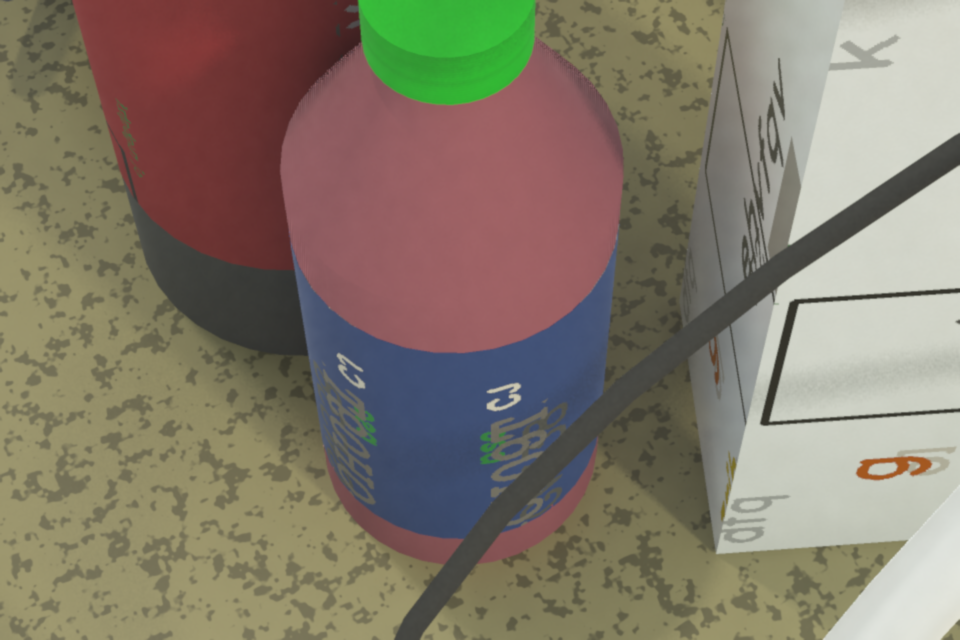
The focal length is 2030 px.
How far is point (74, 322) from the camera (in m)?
0.502
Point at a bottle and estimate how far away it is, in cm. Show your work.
Position in the image: (452, 267)
Edges: (297, 282), (613, 282)
Size in pixels = 613 - 297 = 316 px
Actual size: about 6.2 cm
Depth = focal length * actual size / size in pixels = 2030 * 6.2 / 316 = 39.8 cm
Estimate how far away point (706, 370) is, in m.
0.464
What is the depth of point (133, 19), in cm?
39.5
